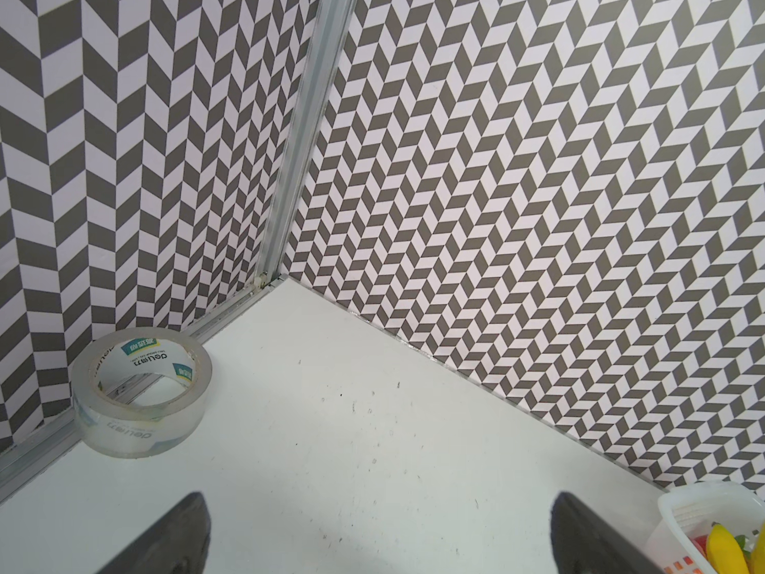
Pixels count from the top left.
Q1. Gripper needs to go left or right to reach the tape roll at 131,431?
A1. Left for the tape roll at 131,431.

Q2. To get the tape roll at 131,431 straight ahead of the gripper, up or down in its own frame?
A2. You'd move down.

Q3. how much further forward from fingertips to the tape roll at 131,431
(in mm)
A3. 151 millimeters along the approach axis.

